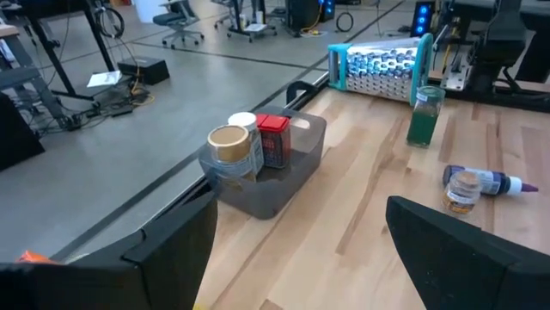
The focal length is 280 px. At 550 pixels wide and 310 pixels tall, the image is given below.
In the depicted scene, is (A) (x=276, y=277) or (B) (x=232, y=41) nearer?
(A) (x=276, y=277)

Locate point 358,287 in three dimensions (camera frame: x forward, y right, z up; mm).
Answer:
(296, 87, -138)

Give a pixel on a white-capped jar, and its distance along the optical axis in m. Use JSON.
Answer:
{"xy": [243, 123], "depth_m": 0.387}

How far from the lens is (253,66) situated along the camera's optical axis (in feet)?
8.752

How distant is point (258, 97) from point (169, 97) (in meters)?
0.810

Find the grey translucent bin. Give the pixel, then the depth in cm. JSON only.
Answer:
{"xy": [274, 168], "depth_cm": 43.9}

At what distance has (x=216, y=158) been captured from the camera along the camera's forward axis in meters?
0.372

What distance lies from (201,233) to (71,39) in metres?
4.644

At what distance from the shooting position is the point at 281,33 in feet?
10.720

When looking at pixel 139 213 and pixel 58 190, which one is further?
pixel 58 190

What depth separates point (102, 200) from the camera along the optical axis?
1612mm

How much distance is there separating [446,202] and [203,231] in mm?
362

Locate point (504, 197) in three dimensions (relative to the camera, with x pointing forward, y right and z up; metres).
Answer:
(0.354, 0.293, -0.051)

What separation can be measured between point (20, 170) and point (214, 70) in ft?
5.602

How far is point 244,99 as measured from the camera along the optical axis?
2254 millimetres

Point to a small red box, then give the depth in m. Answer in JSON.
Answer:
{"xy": [274, 140], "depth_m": 0.417}

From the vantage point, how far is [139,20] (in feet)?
13.582

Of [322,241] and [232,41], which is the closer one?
[322,241]

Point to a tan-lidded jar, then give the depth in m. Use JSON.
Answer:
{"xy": [229, 148], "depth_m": 0.359}

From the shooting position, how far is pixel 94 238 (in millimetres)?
1419

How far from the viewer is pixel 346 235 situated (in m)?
0.343
